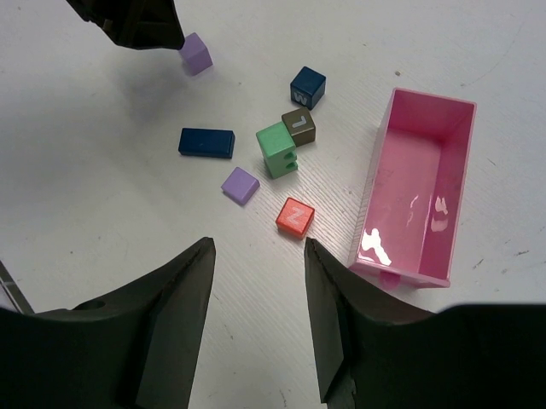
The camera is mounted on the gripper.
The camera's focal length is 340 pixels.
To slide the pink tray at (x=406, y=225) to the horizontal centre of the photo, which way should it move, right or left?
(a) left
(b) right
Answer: (a)
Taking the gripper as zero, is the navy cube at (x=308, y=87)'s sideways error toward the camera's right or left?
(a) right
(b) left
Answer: (a)
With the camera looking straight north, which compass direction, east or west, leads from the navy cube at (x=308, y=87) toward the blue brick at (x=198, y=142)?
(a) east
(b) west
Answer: (b)
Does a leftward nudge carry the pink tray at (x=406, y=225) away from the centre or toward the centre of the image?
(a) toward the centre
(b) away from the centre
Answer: (a)
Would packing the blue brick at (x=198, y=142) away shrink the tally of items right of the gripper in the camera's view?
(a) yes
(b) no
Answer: (b)
